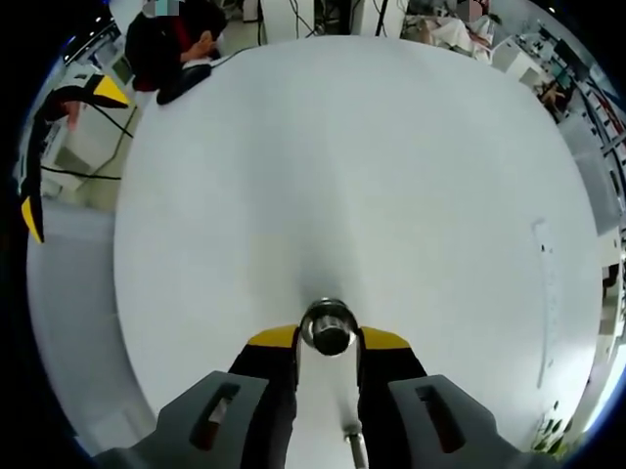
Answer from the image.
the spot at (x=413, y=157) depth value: 19.0 cm
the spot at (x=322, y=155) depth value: 18.9 cm
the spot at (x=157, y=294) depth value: 16.1 cm
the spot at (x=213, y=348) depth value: 15.1 cm
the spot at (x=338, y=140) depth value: 19.3 cm
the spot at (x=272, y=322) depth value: 15.8 cm
